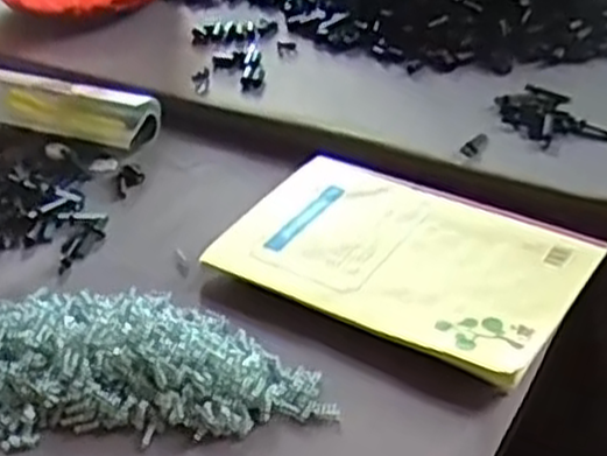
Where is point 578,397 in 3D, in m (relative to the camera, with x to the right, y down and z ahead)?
(0.196, 0.121, 0.666)

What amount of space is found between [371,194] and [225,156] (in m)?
0.138

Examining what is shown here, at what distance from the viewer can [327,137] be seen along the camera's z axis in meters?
0.684

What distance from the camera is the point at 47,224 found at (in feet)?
2.057

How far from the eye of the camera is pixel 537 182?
63.1 centimetres

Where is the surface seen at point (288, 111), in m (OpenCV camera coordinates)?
(-0.012, -0.090, 0.716)

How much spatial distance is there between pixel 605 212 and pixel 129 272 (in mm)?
302

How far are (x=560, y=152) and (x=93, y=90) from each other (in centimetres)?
35.5

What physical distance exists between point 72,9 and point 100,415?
1.624 feet

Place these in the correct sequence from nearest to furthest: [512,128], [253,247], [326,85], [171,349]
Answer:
[171,349] → [253,247] → [512,128] → [326,85]

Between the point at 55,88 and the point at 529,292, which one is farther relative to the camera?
the point at 55,88

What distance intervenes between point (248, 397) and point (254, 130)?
11.44 inches

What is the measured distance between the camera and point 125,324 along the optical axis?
1.669 feet

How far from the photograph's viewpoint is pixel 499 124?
67.9 centimetres

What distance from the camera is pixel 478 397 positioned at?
48.0cm

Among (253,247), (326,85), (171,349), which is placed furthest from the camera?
(326,85)

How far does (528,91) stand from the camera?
0.719m

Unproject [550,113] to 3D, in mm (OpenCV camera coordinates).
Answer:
(177, -82, 681)

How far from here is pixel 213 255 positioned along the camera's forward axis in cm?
56.9

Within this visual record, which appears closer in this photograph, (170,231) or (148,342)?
(148,342)

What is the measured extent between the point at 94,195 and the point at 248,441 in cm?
26.8

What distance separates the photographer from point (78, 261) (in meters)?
0.599

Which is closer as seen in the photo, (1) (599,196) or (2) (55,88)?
(1) (599,196)
